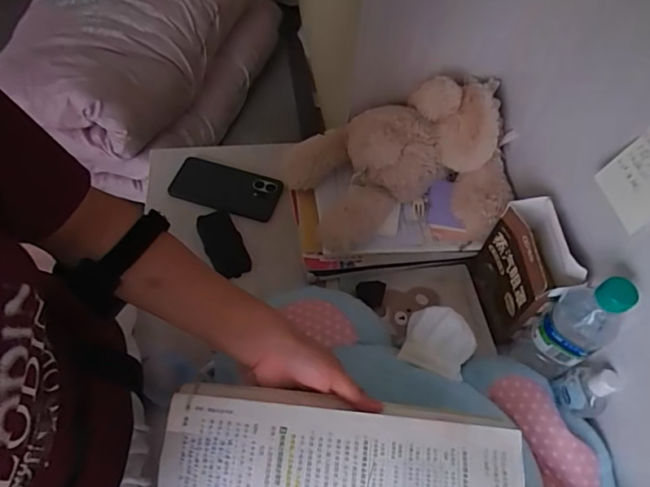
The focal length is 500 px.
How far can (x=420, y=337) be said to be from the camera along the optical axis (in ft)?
1.815

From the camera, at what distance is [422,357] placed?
545mm

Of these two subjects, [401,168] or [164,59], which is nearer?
[401,168]

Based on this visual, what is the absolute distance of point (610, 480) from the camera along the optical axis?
0.518 metres

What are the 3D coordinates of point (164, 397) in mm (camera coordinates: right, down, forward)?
(-190, 182, 586)

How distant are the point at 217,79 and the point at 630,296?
1.038 m

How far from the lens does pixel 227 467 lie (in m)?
0.398

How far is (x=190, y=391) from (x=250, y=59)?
3.250 feet

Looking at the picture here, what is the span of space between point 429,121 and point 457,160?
6.4 centimetres

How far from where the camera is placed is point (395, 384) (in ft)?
1.805

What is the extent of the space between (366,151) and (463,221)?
162mm

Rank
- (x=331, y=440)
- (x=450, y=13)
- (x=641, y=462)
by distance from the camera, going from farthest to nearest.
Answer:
1. (x=450, y=13)
2. (x=641, y=462)
3. (x=331, y=440)

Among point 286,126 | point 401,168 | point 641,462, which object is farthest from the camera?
point 286,126

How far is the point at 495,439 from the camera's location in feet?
1.329

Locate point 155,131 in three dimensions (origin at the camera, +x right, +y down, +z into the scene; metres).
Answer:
(-0.341, -0.225, 0.995)

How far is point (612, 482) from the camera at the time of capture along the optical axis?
20.40 inches

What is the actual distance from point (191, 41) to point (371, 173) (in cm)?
64.6

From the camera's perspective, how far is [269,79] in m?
1.336

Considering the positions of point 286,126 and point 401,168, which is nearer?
point 401,168

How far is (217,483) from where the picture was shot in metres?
0.397

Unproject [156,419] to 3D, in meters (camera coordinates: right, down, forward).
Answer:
(-0.189, 0.198, 0.557)

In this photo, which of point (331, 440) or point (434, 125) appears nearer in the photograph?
point (331, 440)

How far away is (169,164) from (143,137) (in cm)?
21.2
